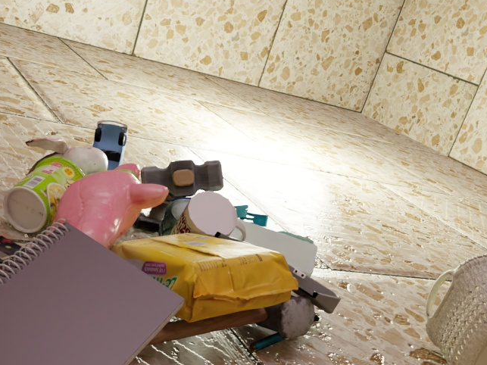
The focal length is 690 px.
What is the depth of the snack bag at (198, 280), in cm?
86.6
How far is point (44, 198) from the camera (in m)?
0.975
